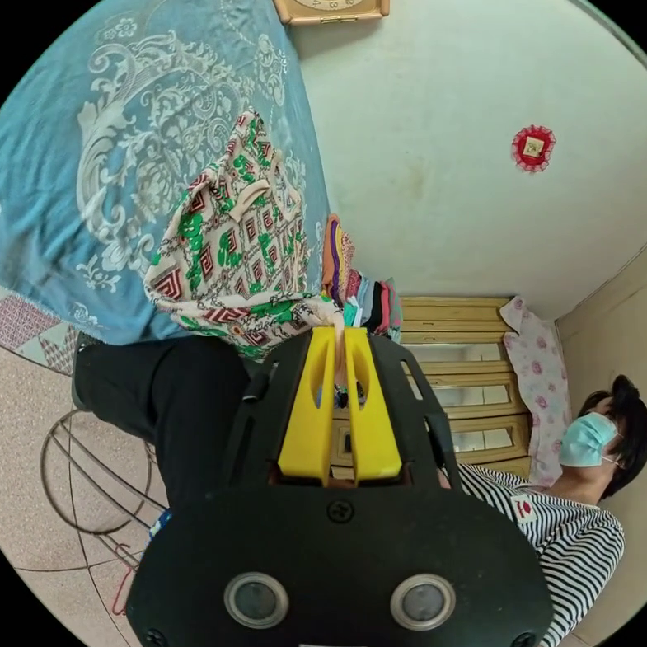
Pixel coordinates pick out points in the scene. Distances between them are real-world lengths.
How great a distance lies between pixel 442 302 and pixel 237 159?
8.773 ft

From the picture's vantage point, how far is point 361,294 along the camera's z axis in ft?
6.72

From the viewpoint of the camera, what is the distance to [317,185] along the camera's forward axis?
1255 millimetres

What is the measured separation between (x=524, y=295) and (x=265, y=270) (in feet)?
10.72

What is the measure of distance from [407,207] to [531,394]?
2345 millimetres

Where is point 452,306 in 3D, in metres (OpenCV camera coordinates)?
(1.542, -0.225, 2.520)

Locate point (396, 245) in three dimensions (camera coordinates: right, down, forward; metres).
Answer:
(0.662, -0.725, 1.993)

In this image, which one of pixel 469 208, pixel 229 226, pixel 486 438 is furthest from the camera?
pixel 486 438

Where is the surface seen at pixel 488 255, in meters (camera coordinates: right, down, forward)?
(1.601, -0.698, 1.866)

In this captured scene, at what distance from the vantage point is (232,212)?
1.562 ft

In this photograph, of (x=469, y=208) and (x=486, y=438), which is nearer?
(x=469, y=208)

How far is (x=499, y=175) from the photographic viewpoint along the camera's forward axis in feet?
3.69

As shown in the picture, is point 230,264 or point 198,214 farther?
point 230,264

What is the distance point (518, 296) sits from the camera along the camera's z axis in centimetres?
230.5

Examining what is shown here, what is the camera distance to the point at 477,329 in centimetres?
232.6

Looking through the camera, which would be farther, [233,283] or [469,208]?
[469,208]

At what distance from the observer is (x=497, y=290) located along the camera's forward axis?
2347mm

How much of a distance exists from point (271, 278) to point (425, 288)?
2309 mm

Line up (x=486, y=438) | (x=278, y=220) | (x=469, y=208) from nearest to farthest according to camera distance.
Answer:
(x=278, y=220)
(x=469, y=208)
(x=486, y=438)

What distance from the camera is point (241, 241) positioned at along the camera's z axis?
21.15 inches

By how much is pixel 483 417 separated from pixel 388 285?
1753 millimetres

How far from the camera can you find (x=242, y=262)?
0.55 metres

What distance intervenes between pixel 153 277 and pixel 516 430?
304.9 centimetres
